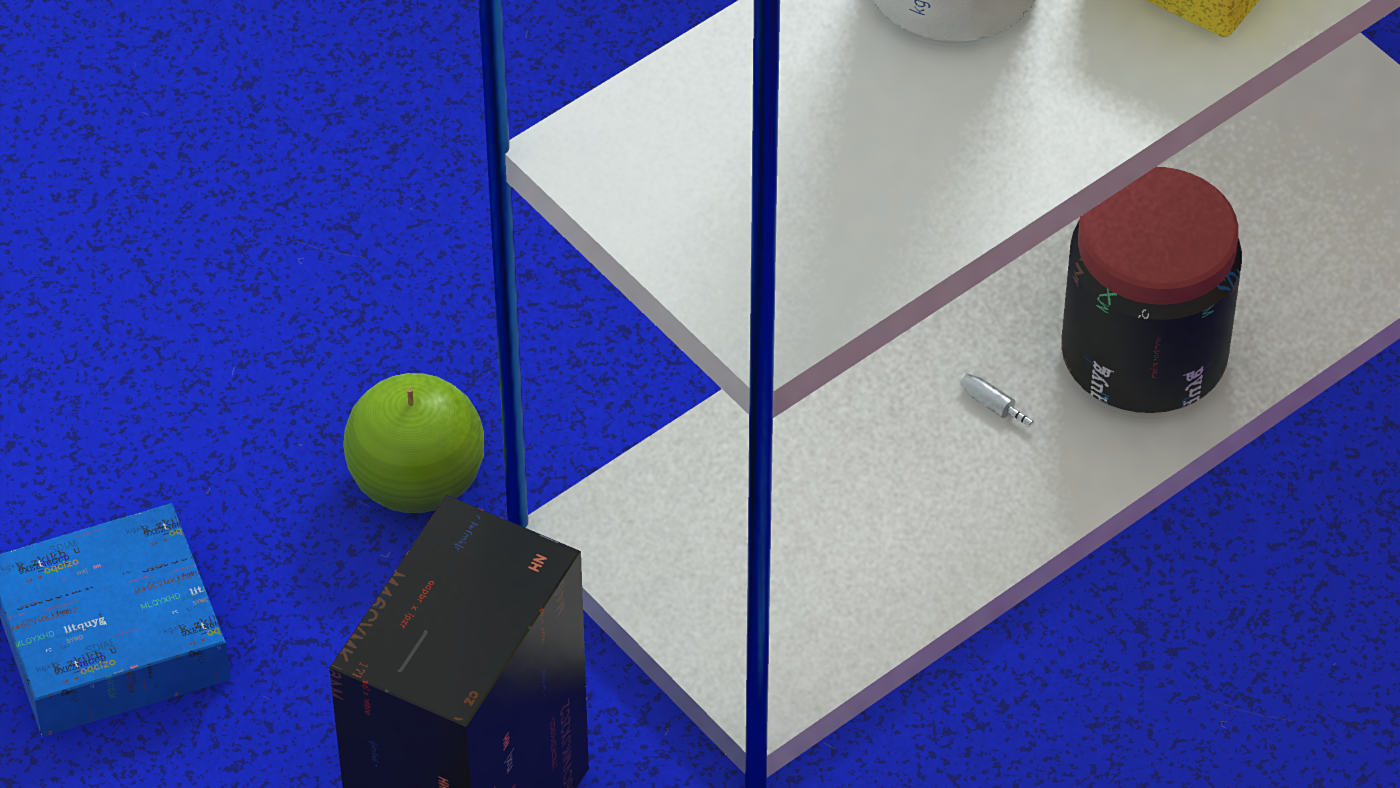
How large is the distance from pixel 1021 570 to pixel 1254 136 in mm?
285

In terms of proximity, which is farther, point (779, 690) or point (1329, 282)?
point (1329, 282)

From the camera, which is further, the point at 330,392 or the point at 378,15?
the point at 378,15

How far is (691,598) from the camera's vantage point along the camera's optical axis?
2157 mm

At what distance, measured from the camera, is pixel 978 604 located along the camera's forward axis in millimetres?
2155

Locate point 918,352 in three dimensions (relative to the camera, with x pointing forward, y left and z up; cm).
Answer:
(224.2, -10.2, 1.9)

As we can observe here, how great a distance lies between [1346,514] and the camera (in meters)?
2.207

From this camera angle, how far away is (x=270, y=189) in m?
2.327

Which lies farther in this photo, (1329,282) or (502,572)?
(1329,282)

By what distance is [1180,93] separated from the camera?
1.993m

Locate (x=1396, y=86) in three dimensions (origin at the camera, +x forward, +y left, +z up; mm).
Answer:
(2342, -340, 150)

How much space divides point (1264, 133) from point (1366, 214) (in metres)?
0.068

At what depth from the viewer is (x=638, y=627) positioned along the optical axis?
214.7 centimetres

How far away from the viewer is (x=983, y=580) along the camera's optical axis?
2.163m

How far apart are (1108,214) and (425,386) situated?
1.046ft

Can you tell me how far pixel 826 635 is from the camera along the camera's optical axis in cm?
214.4

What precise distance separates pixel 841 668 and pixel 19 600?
367mm
